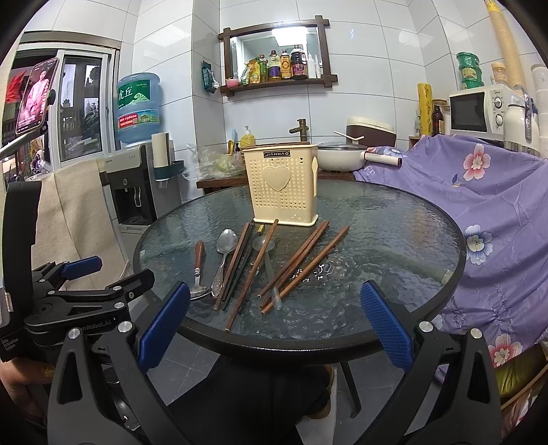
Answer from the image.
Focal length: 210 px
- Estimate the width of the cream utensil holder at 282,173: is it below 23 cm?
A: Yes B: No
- A
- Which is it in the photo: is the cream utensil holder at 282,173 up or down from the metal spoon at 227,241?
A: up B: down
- A
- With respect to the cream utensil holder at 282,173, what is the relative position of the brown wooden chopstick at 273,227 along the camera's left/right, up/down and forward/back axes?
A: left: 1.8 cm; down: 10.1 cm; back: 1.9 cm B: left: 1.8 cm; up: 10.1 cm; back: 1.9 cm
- A
